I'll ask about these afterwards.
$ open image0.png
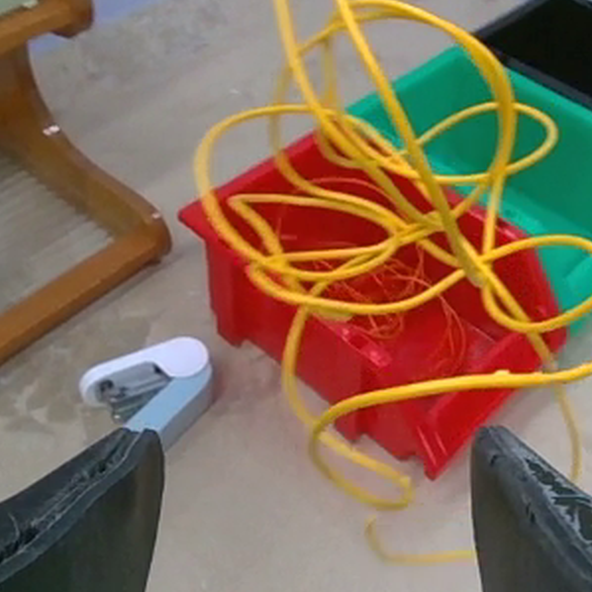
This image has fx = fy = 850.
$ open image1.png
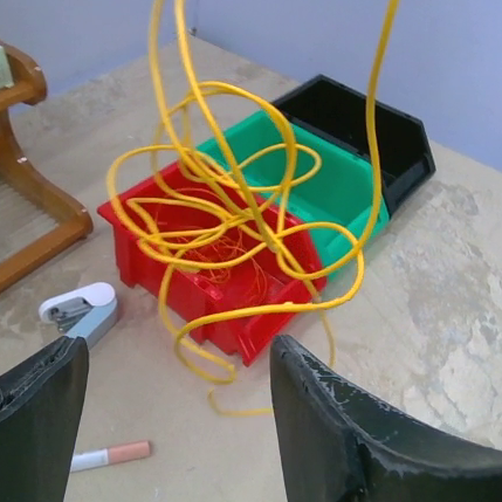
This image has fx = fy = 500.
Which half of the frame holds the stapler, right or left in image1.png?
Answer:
Left
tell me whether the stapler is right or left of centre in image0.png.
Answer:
Left
